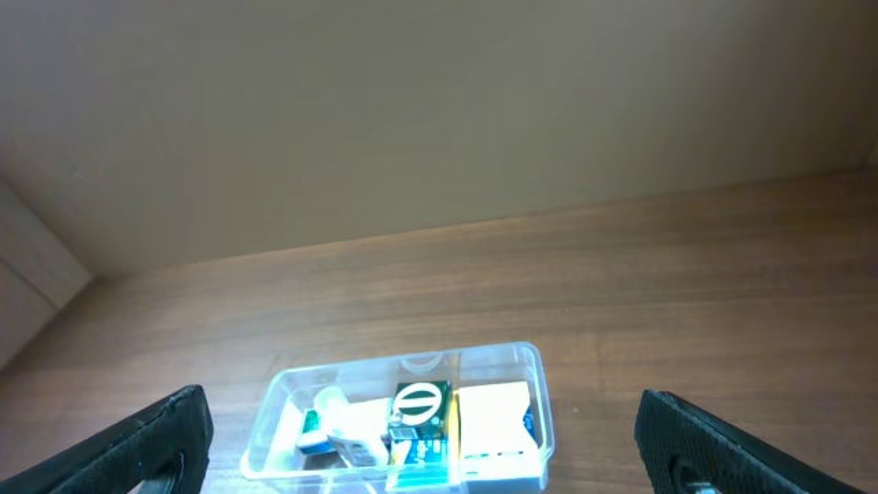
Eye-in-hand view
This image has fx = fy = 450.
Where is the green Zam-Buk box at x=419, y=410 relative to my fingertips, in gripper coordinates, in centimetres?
left by 2.0 cm, down by 29.7 cm and forward by 29.7 cm
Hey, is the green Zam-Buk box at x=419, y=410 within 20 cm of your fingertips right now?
nope
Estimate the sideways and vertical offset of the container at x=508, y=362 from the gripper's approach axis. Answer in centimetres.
right by 8.1 cm and down by 25.9 cm
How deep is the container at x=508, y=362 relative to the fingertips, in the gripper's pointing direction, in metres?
0.332 m
